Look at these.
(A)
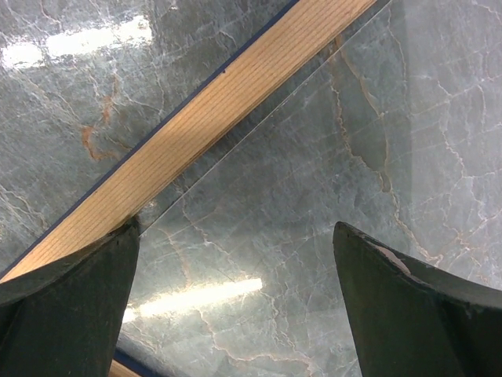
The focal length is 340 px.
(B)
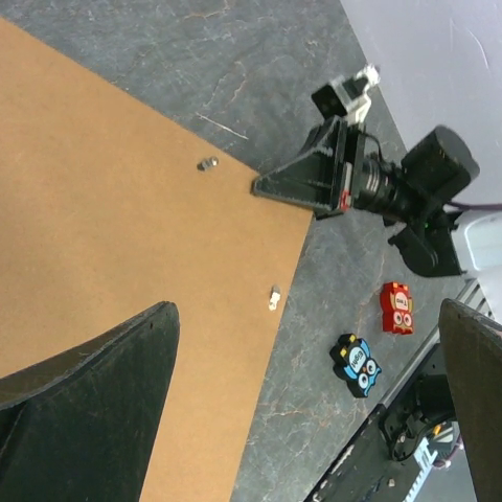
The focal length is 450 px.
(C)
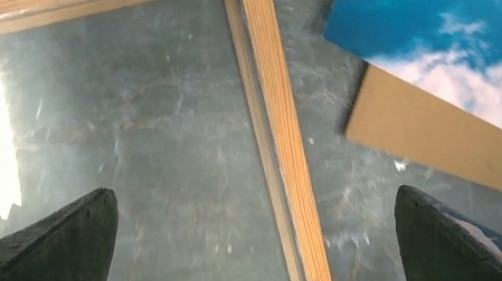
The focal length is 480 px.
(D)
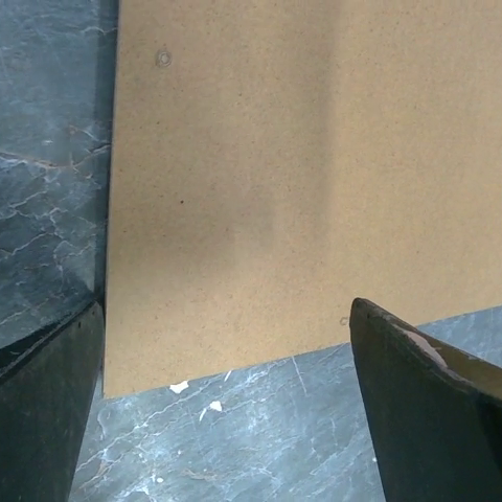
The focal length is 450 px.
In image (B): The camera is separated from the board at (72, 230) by 33.6 cm.
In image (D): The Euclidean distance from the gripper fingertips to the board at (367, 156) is 8.9 cm.
